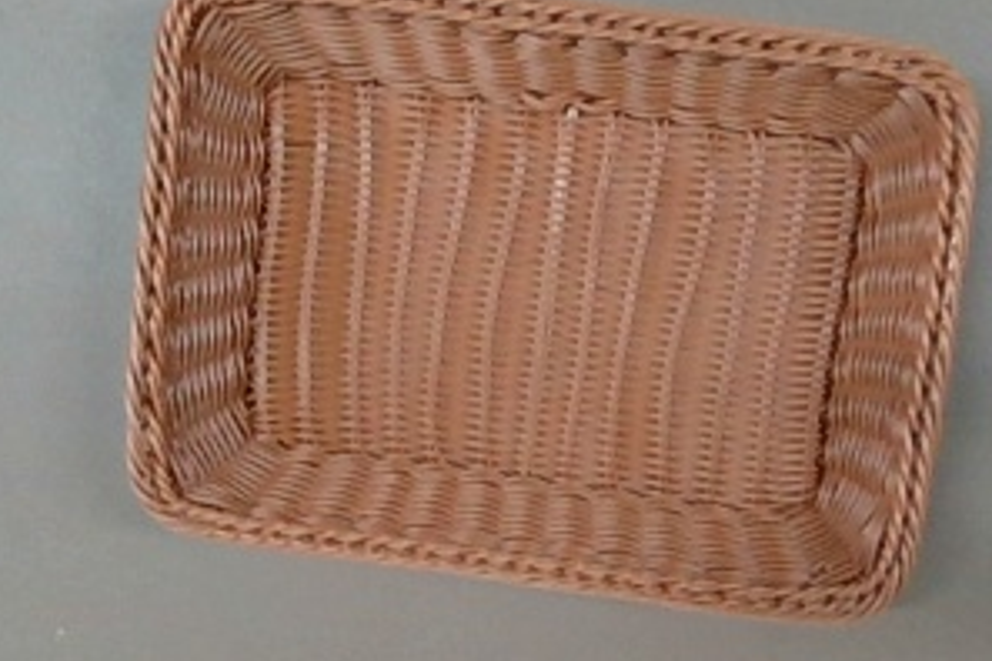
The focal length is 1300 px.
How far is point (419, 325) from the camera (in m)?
0.60
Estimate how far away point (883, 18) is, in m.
0.58
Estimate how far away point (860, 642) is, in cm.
62.2
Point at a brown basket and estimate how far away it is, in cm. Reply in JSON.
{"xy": [532, 285], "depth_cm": 60.0}
